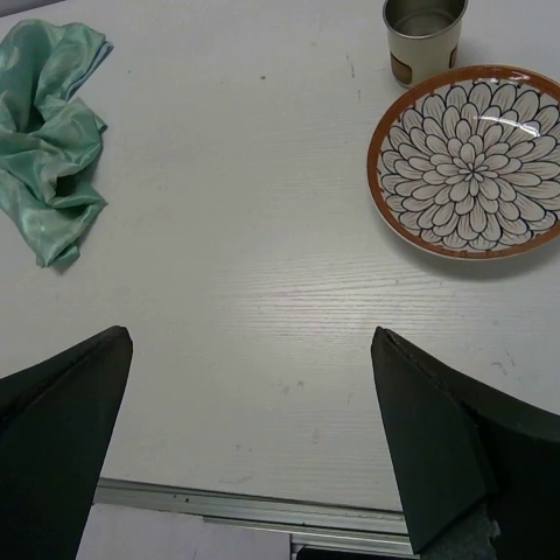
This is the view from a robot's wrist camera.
Please provide the x, y, z coordinates, in inches, of the cup in a frame centered at the closed fingertips of the gripper and aligned with the camera (x forward, y right, z up).
(12.2, 6.4, 11.1)
